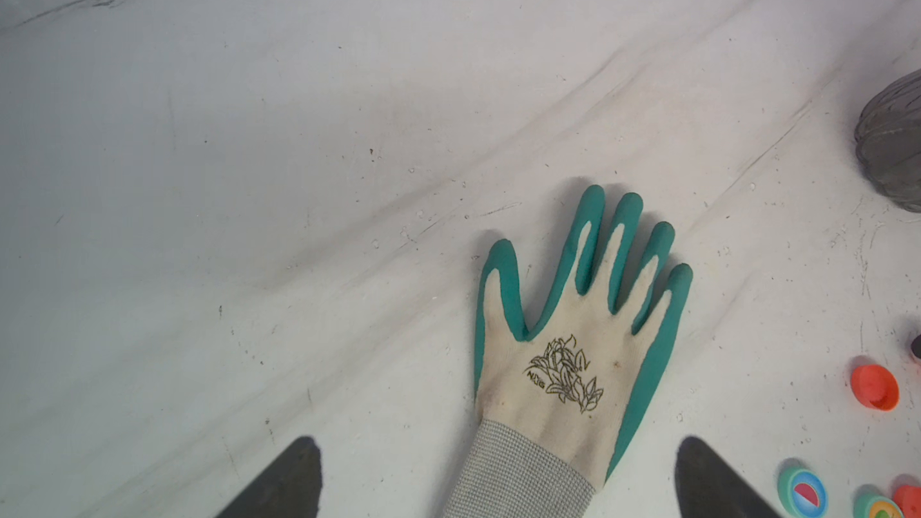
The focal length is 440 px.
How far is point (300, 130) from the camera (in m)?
0.30
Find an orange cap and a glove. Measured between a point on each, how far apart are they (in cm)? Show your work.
Orange cap: at (872, 384), depth ≈ 28.4 cm
Glove: at (568, 379), depth ≈ 25.8 cm
Difference across the image ≈ 20.4 cm
Depth difference = 28.4 - 25.8 = 2.6 cm
Straight-line distance = √(difference across the image² + depth difference²) = √(20.4² + 2.6²) = 20.6 cm
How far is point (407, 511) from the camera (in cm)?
23.9
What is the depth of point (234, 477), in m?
0.24
